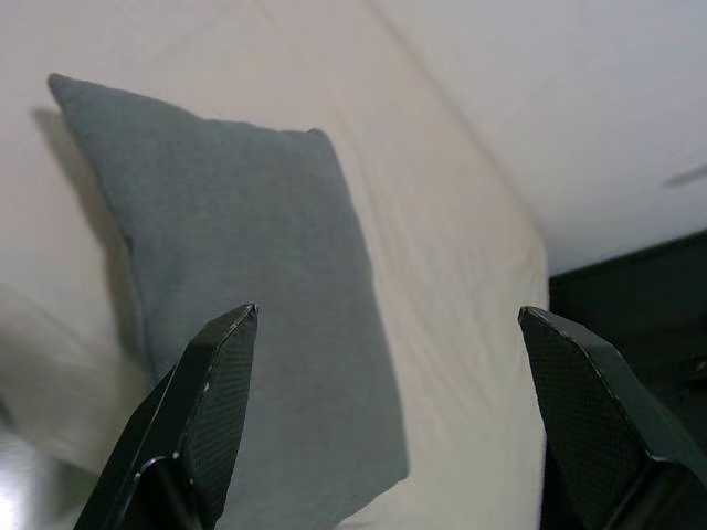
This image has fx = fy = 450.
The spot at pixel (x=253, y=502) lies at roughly 0.28 m from the camera.
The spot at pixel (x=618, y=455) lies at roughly 0.07 m from the camera.
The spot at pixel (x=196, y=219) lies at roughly 0.30 m from the camera.
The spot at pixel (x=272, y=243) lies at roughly 0.33 m from the camera.
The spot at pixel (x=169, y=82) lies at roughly 0.42 m from the camera.
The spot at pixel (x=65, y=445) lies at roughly 0.37 m from the camera.
